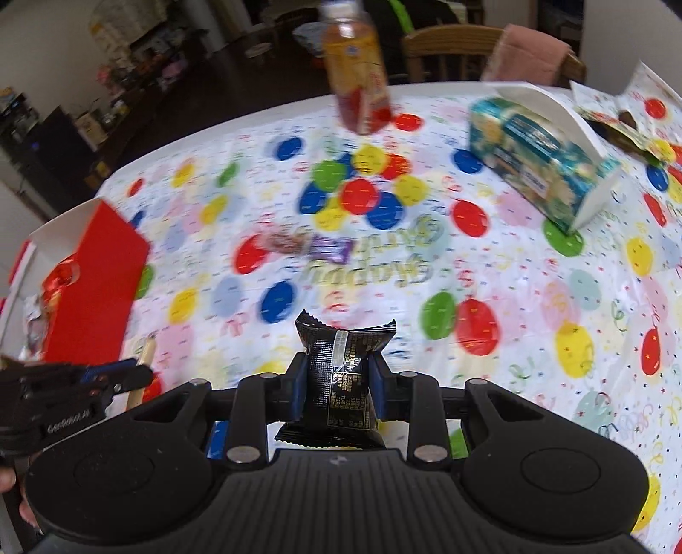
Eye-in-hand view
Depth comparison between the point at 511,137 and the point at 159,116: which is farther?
That would be the point at 159,116.
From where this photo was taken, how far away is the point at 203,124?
Around 84.0 in.
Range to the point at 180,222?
Somewhere near 15.7 in.
